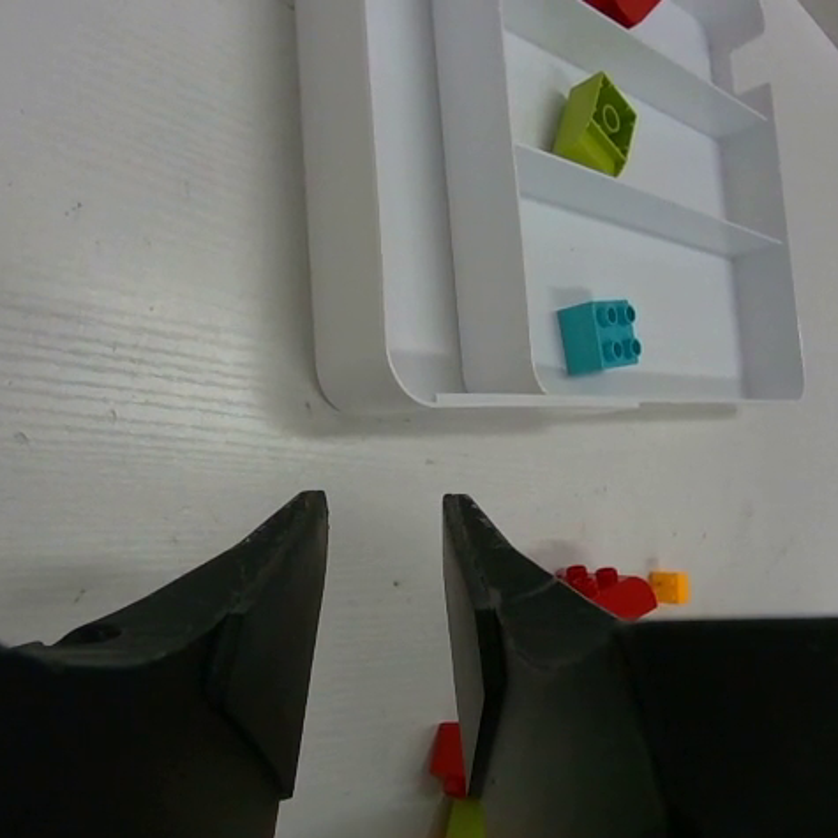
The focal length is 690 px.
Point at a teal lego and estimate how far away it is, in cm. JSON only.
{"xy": [598, 327], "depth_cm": 31.4}
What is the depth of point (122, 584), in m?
0.20
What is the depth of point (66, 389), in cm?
19.0
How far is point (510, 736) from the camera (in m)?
0.06
